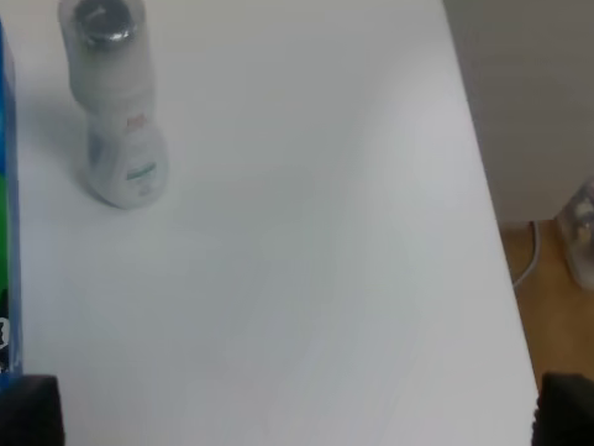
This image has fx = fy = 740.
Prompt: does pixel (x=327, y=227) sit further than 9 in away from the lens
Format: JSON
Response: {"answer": true}

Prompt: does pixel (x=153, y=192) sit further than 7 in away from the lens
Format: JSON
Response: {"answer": true}

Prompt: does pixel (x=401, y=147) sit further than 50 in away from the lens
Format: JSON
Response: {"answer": false}

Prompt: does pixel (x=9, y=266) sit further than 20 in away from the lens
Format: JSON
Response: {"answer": false}

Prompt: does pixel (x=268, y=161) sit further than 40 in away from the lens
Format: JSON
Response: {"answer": false}

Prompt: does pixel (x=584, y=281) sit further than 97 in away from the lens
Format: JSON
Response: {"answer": false}

